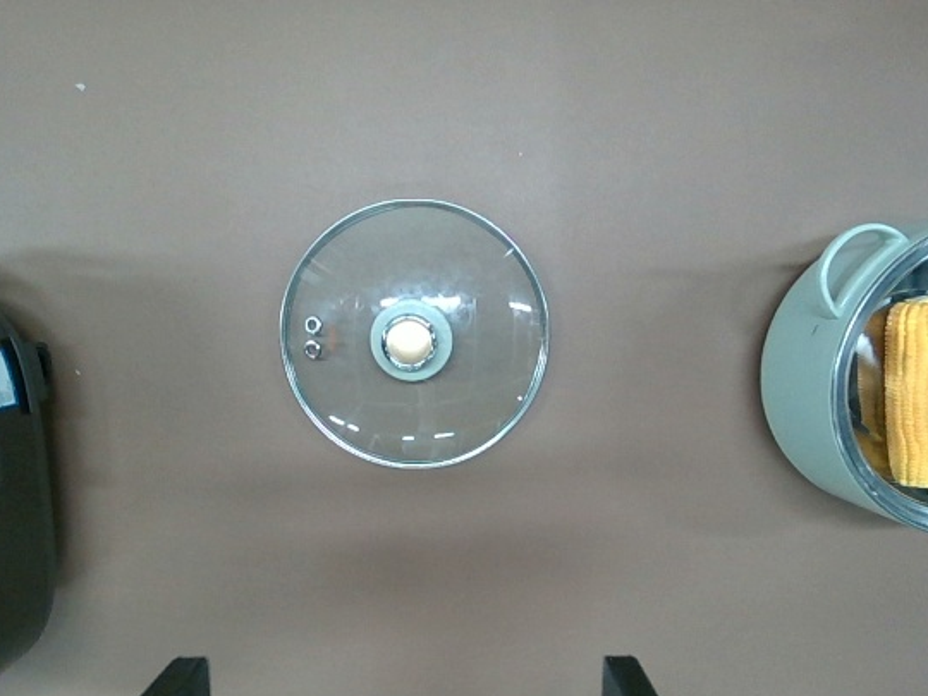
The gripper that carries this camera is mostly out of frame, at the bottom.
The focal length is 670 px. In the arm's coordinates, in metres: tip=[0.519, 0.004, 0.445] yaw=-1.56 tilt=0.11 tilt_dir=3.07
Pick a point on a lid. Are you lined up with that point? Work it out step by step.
Lid: pixel (413, 313)
Where the gripper would land: (442, 391)
Offset right in the picture ≈ -0.023 m
Offset up in the picture ≈ 0.071 m
Picture right, in the arm's axes = (cos(yaw), sin(yaw)) = (cos(-1.56), sin(-1.56)) = (0.011, -1.000)
Picture up, in the arm's axes = (-sin(yaw), cos(yaw)) = (1.000, 0.011)
Move = offset right × picture right + offset up × picture up = -0.023 × (0.011, -1.000) + 0.071 × (1.000, 0.011) = (0.071, 0.024) m
Target = tip + move = (0.519, 0.004) + (0.071, 0.024) = (0.590, 0.028) m
Length of the move = √(0.071² + 0.024²) = 0.075 m
Lined up (within 0.02 m)? 0.075 ≥ 0.02, so no
